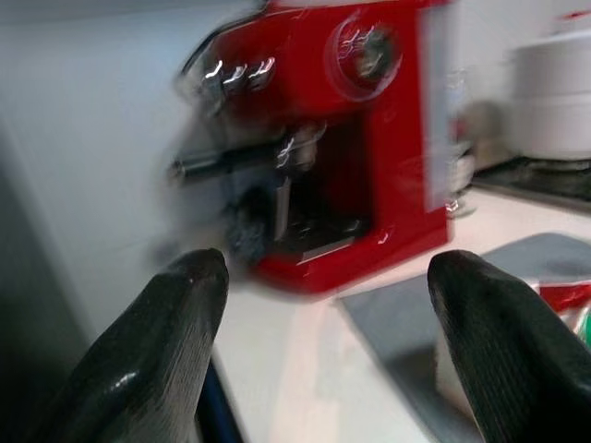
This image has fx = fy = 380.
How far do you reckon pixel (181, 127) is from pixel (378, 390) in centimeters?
40.4 cm
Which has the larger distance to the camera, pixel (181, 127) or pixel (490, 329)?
pixel (181, 127)
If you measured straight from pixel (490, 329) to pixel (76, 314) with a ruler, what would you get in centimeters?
57.3 cm
